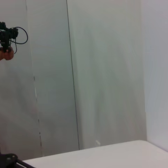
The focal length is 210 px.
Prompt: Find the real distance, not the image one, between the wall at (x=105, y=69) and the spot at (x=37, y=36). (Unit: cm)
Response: Approximately 79.7 cm.

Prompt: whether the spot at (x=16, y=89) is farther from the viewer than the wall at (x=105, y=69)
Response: Yes.

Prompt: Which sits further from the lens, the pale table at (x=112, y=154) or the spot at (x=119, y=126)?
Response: The spot at (x=119, y=126) is further.

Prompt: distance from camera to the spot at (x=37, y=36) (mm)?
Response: It's roughly 1795 mm from the lens.

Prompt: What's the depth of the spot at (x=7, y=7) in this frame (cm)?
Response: I'd say 170.8 cm.

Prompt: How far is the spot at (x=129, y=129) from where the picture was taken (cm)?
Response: The depth is 112.8 cm.

